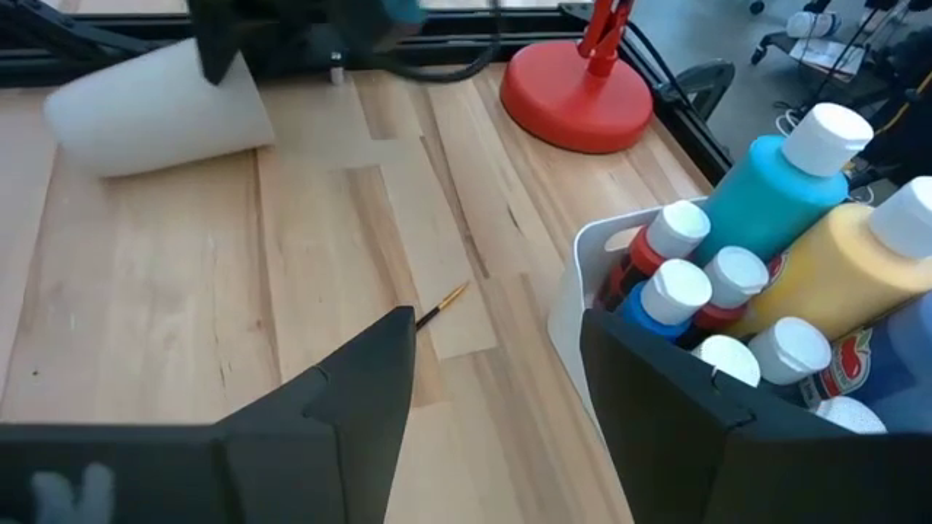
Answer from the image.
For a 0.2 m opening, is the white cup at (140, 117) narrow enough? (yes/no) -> Yes.
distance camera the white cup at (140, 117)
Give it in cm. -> 31 cm.
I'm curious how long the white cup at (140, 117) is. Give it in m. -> 0.13 m.
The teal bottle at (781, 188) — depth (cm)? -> 22 cm.
